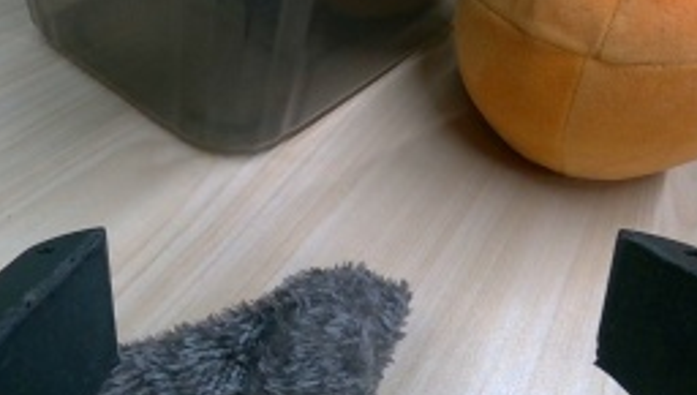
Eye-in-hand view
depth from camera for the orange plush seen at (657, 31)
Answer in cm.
The orange plush seen at (657, 31) has a depth from the camera of 18.1 cm.

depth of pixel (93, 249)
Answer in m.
The distance from the camera to pixel (93, 249) is 0.083 m.

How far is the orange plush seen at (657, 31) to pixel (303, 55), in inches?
The 3D distance between the orange plush seen at (657, 31) and pixel (303, 55) comes to 4.2 in.

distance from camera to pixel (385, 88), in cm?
Pixel (385, 88) has a depth from the camera of 26.9 cm.

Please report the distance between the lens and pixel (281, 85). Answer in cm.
The distance from the camera to pixel (281, 85) is 20.2 cm.

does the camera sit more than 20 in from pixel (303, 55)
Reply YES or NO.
NO

